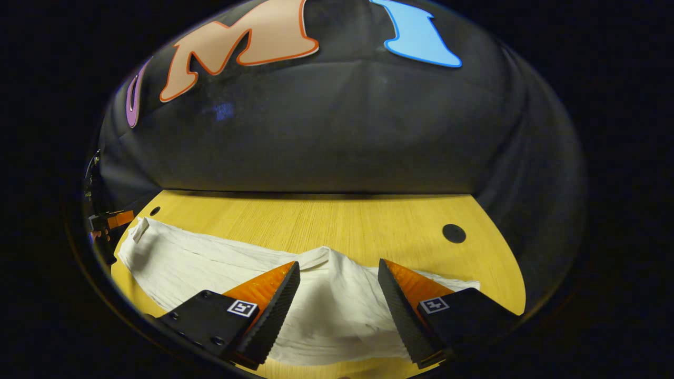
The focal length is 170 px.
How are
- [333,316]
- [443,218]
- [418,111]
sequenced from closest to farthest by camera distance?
[333,316] → [418,111] → [443,218]

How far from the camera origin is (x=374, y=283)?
179 millimetres

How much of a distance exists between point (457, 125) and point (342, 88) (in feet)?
0.755

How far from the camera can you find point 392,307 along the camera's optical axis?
0.286 feet

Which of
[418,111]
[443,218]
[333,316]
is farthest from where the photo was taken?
[443,218]

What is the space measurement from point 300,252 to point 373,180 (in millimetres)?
210

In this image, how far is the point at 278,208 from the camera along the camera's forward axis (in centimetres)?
34.8

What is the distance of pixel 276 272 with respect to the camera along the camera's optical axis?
116 millimetres

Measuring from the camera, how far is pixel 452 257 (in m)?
0.223

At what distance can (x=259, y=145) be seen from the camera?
0.913 ft

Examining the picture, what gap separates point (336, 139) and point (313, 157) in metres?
0.058

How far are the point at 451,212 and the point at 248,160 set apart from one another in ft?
1.509

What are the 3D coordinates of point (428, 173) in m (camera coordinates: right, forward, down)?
(0.194, 0.322, -0.049)

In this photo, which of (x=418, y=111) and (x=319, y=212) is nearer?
(x=418, y=111)

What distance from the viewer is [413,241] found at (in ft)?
0.877

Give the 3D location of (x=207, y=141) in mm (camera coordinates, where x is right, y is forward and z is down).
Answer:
(-277, 261, -125)

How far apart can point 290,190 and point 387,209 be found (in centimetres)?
21.7

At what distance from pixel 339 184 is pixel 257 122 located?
0.213 m

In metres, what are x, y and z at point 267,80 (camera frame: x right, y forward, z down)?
(-0.113, 0.195, -0.207)

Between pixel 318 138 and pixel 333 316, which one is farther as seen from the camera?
pixel 318 138

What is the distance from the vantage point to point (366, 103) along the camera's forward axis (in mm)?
230

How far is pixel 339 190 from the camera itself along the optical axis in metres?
0.364

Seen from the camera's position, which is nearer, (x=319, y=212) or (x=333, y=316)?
(x=333, y=316)
